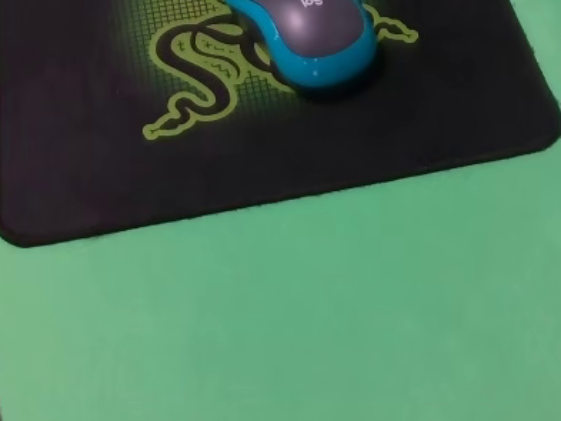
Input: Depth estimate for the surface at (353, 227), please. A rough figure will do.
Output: Approx. 40 cm.
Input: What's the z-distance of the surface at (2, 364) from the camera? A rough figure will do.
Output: Approx. 37 cm.
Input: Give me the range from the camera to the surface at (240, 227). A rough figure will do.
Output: Approx. 40 cm.
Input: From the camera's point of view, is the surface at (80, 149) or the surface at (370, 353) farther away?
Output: The surface at (80, 149).
